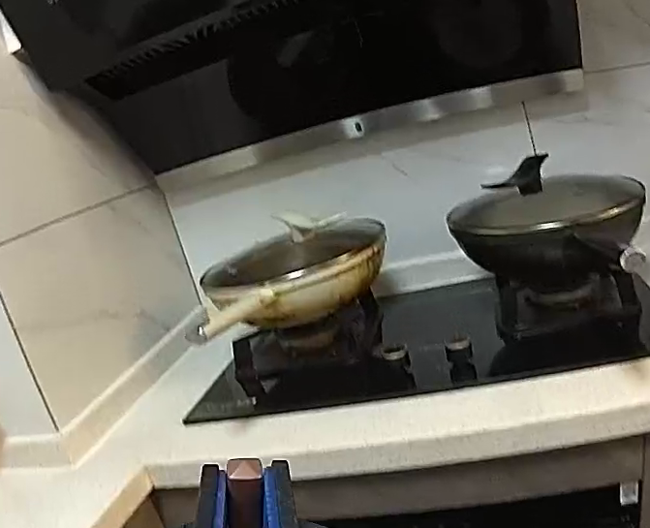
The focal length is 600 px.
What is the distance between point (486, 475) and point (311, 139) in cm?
72.3

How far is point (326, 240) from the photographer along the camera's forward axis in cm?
96.1

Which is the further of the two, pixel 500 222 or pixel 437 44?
pixel 437 44

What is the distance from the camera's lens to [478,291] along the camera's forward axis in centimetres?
109.8

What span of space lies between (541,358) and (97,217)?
2.623 ft

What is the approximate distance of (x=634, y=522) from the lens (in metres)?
0.676

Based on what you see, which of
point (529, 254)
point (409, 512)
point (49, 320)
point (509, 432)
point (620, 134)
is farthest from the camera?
point (620, 134)

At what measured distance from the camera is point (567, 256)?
78.6cm

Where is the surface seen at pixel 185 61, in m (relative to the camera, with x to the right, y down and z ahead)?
(-0.239, -0.367, 1.014)

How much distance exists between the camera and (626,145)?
1.090 m

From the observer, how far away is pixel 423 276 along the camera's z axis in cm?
122.5

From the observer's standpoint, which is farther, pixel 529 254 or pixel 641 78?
pixel 641 78

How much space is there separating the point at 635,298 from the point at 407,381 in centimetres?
37.2

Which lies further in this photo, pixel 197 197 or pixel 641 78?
pixel 197 197

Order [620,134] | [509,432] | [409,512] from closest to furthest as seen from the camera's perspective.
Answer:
[509,432], [409,512], [620,134]

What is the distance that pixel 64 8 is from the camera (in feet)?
2.785

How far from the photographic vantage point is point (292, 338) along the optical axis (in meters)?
1.016

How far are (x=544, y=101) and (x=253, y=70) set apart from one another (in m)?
0.562

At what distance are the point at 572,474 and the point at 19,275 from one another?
829 mm

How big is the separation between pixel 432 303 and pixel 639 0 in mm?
758

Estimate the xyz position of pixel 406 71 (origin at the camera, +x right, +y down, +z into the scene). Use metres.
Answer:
(0.152, -0.348, 1.042)

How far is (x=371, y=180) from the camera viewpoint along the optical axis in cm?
122.2

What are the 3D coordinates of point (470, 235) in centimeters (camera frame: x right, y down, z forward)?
(21.1, -4.3, 85.7)
